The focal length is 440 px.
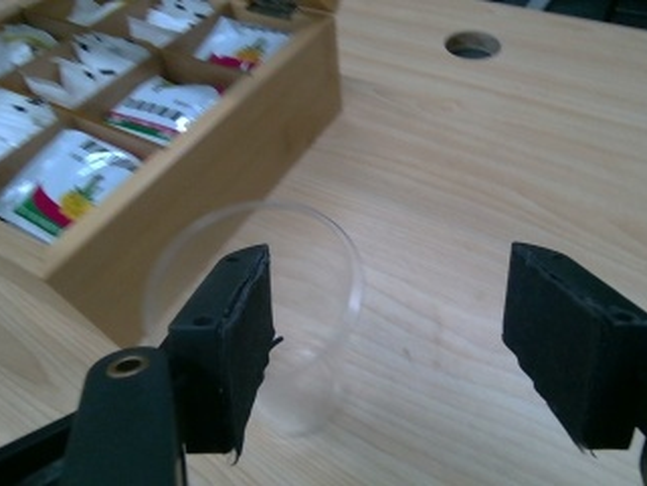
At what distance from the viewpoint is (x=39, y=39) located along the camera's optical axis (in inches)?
12.15

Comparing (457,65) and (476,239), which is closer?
(476,239)

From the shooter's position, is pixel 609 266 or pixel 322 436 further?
pixel 609 266

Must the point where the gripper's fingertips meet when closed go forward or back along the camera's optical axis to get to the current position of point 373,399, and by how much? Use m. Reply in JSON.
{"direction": "forward", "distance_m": 0.098}

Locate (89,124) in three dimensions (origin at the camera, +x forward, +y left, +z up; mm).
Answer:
(243, 125, 63)

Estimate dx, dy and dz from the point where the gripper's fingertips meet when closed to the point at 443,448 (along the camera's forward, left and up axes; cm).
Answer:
(8.2, -3.8, -8.6)

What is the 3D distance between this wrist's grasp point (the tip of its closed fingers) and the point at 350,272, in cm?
3.5

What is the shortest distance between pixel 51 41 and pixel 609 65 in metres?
0.426

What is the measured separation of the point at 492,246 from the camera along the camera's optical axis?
0.841 ft

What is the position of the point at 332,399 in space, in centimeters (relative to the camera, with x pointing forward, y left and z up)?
(20.7, -0.5, -7.4)

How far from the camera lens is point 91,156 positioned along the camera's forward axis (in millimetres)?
231

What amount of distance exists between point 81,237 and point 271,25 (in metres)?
0.193

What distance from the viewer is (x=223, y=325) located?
0.230 ft

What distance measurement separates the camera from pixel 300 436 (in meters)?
0.203

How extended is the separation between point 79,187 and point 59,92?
0.295 ft

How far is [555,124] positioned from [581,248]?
114 millimetres

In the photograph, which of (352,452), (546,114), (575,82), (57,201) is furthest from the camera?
(575,82)

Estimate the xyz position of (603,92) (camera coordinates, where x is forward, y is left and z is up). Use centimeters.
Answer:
(33.3, -22.3, 12.0)

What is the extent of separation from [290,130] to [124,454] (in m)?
0.259

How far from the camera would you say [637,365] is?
6.5 centimetres

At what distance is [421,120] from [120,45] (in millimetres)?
210

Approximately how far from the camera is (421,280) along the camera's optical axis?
247mm

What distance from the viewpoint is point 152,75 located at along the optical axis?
0.274 meters

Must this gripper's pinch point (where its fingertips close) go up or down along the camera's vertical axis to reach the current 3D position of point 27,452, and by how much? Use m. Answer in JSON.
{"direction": "down", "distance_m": 0.022}

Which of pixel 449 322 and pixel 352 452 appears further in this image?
pixel 449 322

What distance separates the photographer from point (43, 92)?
0.904ft

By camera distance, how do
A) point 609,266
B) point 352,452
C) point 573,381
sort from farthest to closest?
point 609,266
point 352,452
point 573,381
